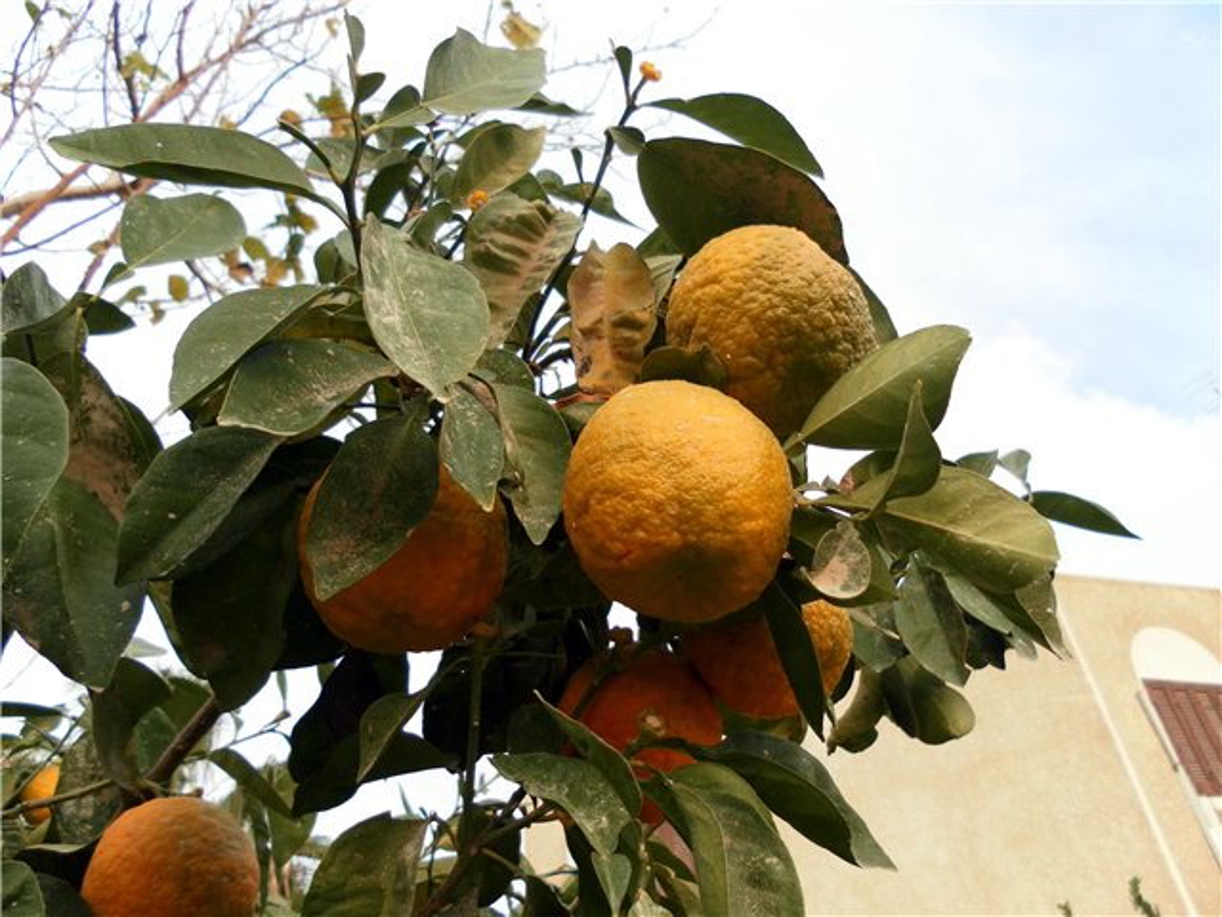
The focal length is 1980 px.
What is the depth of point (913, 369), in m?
0.665
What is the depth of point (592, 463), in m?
0.645
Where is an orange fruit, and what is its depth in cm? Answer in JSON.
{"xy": [678, 501], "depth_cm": 63.5}
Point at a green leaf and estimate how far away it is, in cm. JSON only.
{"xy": [188, 155], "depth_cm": 68.9}
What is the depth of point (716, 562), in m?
0.634
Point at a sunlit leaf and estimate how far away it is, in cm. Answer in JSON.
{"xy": [422, 308], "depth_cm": 63.1}
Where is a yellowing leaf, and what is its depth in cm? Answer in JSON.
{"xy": [611, 318], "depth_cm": 71.7}
